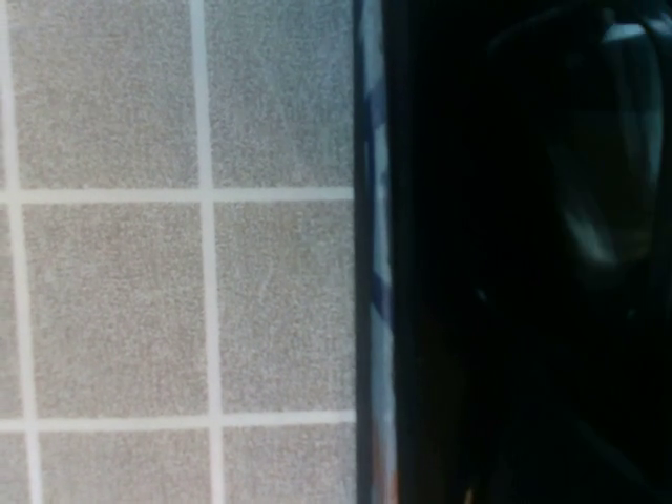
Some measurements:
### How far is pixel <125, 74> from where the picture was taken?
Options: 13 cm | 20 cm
13 cm

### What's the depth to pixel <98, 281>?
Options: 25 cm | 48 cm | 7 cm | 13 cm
13 cm

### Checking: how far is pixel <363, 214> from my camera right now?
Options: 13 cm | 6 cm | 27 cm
13 cm

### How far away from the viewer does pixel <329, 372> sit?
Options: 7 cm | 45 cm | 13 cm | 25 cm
13 cm

